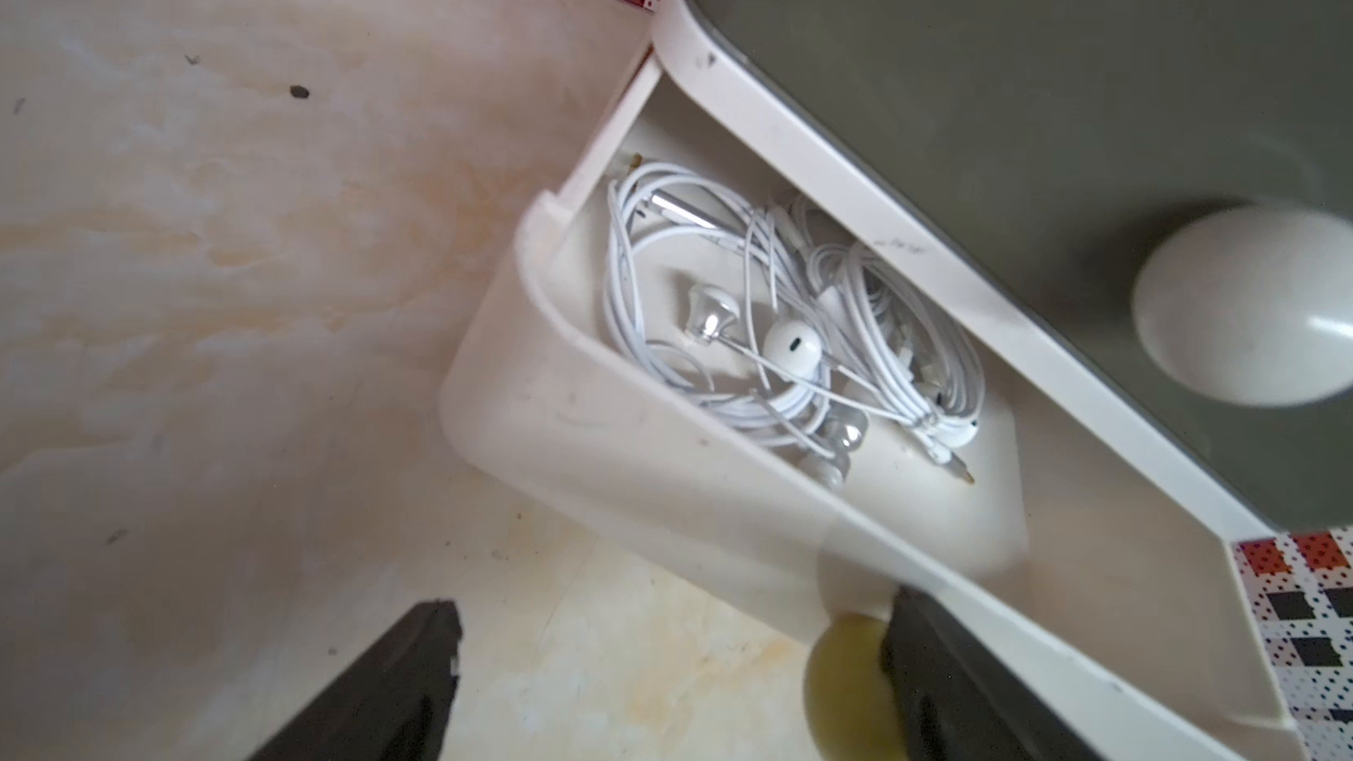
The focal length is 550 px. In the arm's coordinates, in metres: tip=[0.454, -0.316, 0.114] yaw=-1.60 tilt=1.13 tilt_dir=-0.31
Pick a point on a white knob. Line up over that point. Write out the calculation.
White knob: pixel (1272, 301)
Where the gripper would land: (506, 658)
Gap right in the picture ≈ 0.051 m
Gap up in the picture ≈ 0.035 m
Picture right, in the arm's axes = (cos(yaw), sin(yaw)) = (cos(-1.60), sin(-1.60)) = (-0.029, -1.000)
Picture up, in the arm's axes = (-sin(yaw), cos(yaw)) = (1.000, -0.029)
Move = gap right * picture right + gap up * picture up = 0.051 * (-0.029, -1.000) + 0.035 * (1.000, -0.029) = (0.034, -0.052) m
New position = tip + move = (0.454, -0.316) + (0.034, -0.052) = (0.488, -0.368) m
Distance to move = sqrt(0.034^2 + (-0.052)^2) = 0.062 m
Lined up before the move (within 0.02 m)? 0.062 >= 0.02, so no
